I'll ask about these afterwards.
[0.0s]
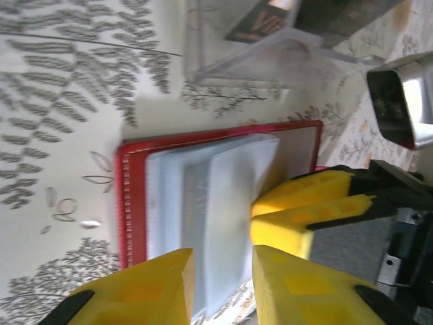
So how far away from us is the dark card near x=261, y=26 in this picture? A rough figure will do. 11 cm
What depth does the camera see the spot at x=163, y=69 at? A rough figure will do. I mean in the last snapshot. 10 cm
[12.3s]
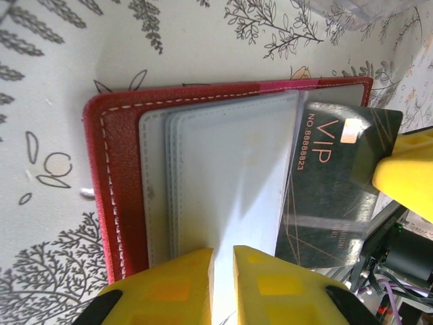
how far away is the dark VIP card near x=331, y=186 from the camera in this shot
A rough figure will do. 13 cm
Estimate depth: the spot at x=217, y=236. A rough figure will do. 9 cm
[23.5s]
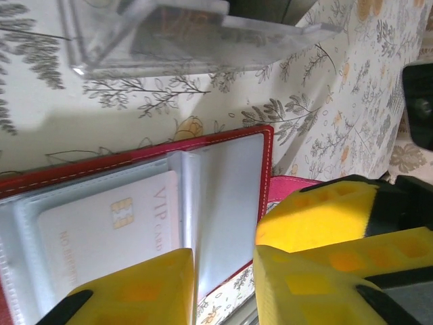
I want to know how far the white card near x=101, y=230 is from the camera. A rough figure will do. 10 cm
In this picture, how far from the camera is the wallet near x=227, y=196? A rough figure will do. 15 cm
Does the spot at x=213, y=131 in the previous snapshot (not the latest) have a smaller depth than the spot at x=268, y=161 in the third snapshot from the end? yes
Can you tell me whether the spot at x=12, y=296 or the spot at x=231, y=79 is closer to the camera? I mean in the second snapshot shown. the spot at x=12, y=296
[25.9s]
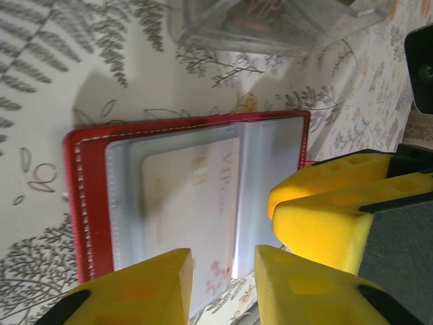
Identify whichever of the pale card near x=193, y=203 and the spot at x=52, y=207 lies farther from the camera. the pale card near x=193, y=203
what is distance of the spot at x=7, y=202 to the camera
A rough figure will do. 7 cm
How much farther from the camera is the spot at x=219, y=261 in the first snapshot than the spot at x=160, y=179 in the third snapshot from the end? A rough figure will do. 7 cm
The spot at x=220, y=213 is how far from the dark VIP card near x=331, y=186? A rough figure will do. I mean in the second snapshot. 6 cm
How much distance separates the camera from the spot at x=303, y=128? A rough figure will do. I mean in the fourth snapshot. 18 cm
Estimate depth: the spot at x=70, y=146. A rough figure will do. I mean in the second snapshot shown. 6 cm
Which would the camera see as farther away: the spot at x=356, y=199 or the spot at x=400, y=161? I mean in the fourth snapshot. the spot at x=400, y=161
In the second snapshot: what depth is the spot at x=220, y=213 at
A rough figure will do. 9 cm
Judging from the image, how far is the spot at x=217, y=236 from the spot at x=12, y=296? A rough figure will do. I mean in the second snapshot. 6 cm
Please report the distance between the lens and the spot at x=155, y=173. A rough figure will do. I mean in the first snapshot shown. 10 cm
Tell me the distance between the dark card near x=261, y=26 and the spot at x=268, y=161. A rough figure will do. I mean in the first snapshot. 8 cm
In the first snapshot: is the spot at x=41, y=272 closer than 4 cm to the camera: no
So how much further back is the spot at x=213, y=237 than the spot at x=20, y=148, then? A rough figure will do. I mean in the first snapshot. 6 cm
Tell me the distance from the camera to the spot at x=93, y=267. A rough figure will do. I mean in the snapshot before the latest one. 10 cm
